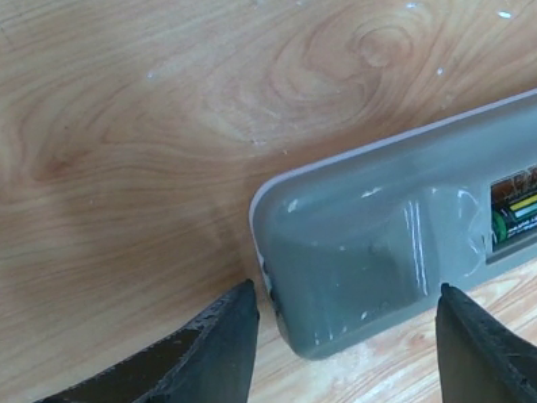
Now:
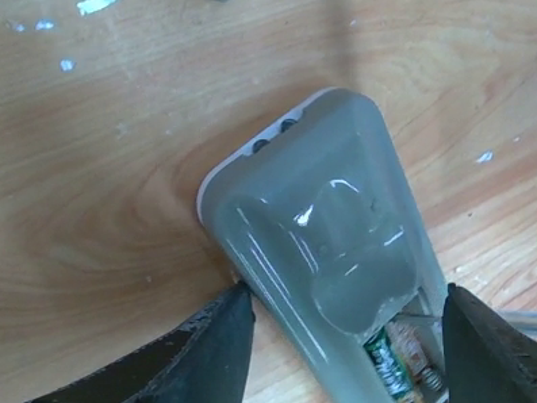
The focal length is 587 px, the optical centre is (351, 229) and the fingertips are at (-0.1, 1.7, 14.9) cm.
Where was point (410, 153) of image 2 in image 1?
[532, 35]
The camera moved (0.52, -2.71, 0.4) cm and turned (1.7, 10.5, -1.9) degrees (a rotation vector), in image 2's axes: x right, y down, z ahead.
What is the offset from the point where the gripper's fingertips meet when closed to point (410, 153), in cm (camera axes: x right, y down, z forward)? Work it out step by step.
Same point in image 1: (532, 35)
Lens distortion: small
With the camera's turn undone = (532, 35) rotated by (-1.7, -10.5, 1.9) degrees = (424, 65)
Shift in y = 65 - 153 = -88 px
Pixels from centre = 65 - 229 = -164 px
Depth = (focal length × move down - pixels from centre × move ahead) / shift = (587 × (-2.71) - (-164) × 0.4) / (-88) = (-1590.77 - (-65.6)) / (-88) = -1525.17 / (-88) = 17.3 cm
Right of the camera = (x - centre x) × depth / focal length = (410 - 351) × 17.3 / 587 = 1.7 cm
Down from the camera = (y - centre y) × depth / focal length = (153 - 229) × 17.3 / 587 = -2.2 cm
From the fingertips = (right, down, depth) - fingertips = (1.7, -2.2, 17.3) - (-0.1, 1.7, 14.9) = (1.8, -3.9, 2.4) cm
Would the fingertips close on that exact spot? no
